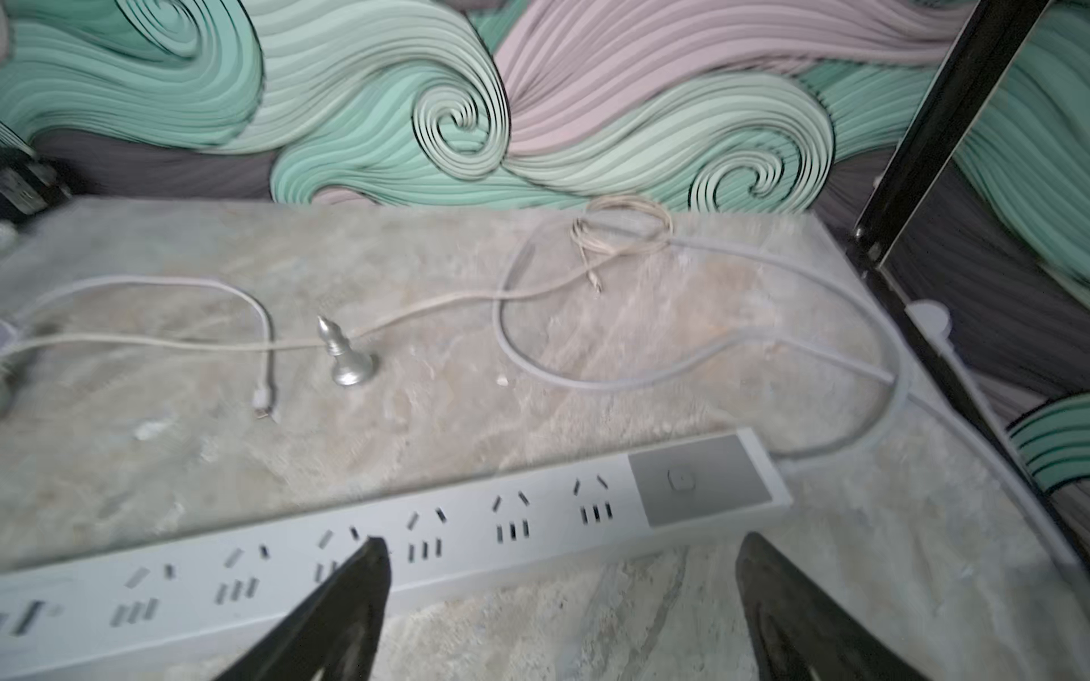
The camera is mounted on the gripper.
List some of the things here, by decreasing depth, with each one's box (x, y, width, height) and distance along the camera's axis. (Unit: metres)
- white charging cable: [12, 275, 263, 143]; 0.285 m
- white power strip: [0, 429, 791, 250]; 0.174 m

